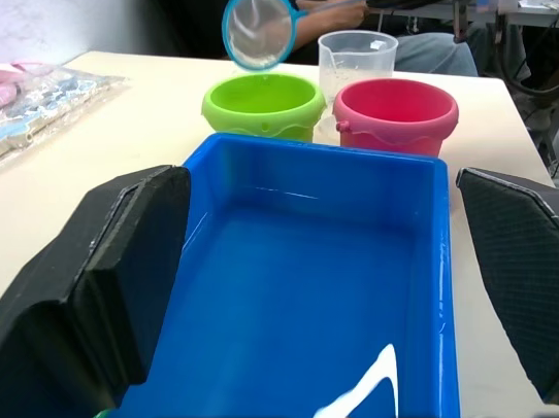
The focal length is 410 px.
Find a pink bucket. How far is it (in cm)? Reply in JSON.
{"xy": [377, 105], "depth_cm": 40.1}
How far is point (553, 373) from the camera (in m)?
0.067
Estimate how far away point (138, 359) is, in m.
0.068
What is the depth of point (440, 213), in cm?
25.5
